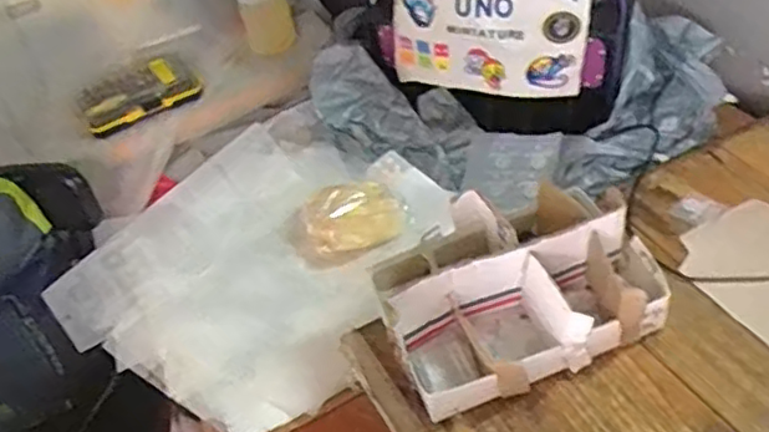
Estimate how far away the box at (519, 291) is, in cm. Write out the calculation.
Edges: (386, 331), (627, 208)
Physical size ~ 31.5 cm
Size in the image = sqrt((627 - 386)**2 + (331 - 208)**2) = 271 px
Focal length ~ 740 px
Depth = focal length * physical size / size in the image = 740 * 31.5 / 271 = 86.0 cm
